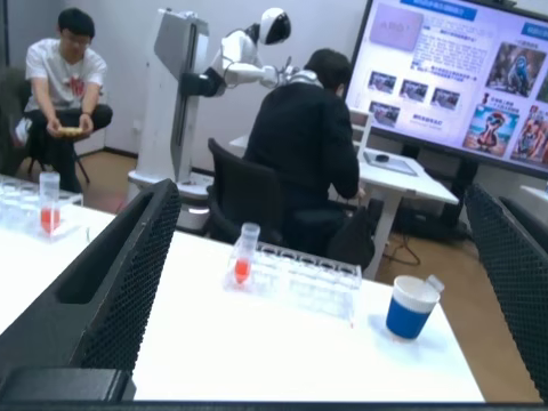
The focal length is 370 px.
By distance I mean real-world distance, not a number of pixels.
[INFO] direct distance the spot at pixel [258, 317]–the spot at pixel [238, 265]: 0.3ft
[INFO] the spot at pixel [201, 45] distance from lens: 7.4ft
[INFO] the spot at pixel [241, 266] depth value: 2.2ft
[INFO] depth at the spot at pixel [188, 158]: 8.3ft
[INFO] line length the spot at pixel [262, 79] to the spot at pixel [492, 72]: 6.6ft
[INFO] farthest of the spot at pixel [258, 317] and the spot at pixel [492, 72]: The spot at pixel [492, 72]
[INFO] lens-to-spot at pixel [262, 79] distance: 6.1ft
